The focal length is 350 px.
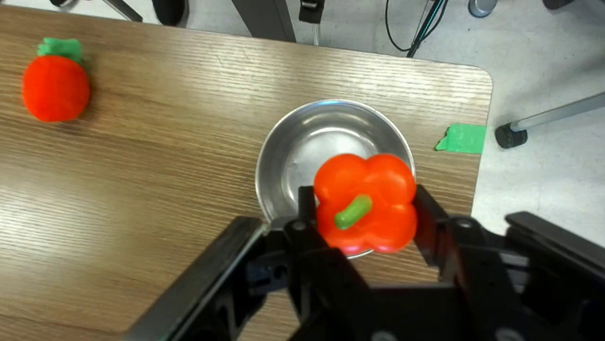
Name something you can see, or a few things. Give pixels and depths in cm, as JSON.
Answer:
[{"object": "green stem", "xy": [353, 211], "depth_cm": 14.9}]

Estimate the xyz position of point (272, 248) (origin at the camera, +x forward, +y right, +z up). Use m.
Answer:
(0.120, -0.011, -0.026)

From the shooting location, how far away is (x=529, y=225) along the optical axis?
12.3 cm

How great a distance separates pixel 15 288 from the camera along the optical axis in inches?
13.01

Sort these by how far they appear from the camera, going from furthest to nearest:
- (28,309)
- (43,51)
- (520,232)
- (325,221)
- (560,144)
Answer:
(560,144) > (28,309) > (43,51) > (325,221) > (520,232)

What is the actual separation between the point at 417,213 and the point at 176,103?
24.4 cm

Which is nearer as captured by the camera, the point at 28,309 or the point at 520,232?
the point at 520,232

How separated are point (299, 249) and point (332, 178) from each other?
55 mm

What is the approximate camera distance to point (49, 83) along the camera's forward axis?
288 mm

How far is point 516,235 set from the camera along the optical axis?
12.1 centimetres

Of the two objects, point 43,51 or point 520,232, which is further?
point 43,51

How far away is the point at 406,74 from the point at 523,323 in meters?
0.259

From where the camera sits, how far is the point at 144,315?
0.084 m

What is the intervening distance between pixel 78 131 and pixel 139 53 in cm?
9.2

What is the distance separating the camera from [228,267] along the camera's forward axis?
0.332 ft

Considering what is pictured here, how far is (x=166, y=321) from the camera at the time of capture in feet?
0.269

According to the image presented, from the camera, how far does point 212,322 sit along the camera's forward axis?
0.275ft

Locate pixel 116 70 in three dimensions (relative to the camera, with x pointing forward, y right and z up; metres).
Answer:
(0.321, -0.173, 0.094)
